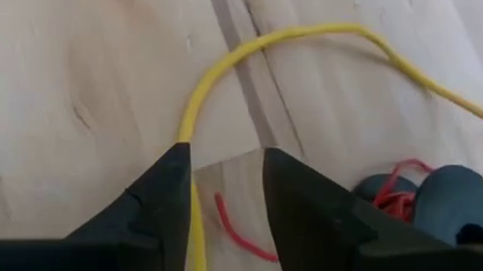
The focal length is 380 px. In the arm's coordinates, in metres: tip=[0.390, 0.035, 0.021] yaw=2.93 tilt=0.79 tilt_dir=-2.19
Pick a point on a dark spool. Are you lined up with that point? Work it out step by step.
Dark spool: pixel (455, 200)
Spot straight below the gripper: (195, 174)
Offset right in the image ≈ 0.091 m
Offset up in the image ≈ -0.008 m
Image right, in the arm's axes = (cos(yaw), sin(yaw)) = (cos(2.93), sin(2.93)) = (-0.978, 0.210)
Image up, in the arm's axes = (-sin(yaw), cos(yaw)) = (-0.210, -0.978)
Move = offset right · image right + offset up · image up = 0.091 · (-0.978, 0.210) + (-0.008) · (-0.210, -0.978) = (-0.087, 0.027) m
New position = tip + move = (0.390, 0.035) + (-0.087, 0.027) = (0.303, 0.062) m
Distance to move = √((-0.087)² + 0.027²) = 0.091 m
Lined up (within 0.02 m)? 0.091 ≥ 0.02, so no
